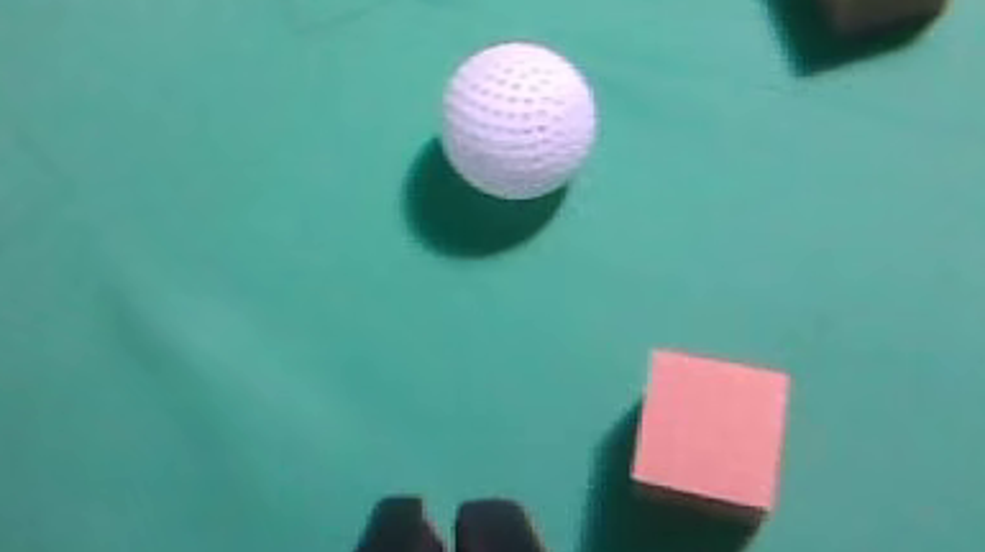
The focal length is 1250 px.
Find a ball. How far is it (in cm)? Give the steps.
Pixel: (518, 121)
Opposite edges: (519, 42), (519, 200)
Apparent span = 200 - 42 = 158 px
Physical span: about 4.1 cm
Distance = focal length * physical span / apparent span = 1250 * 4.1 / 158 = 32.4 cm
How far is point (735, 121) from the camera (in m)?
0.344
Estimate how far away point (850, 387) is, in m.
0.313
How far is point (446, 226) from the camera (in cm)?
34.6
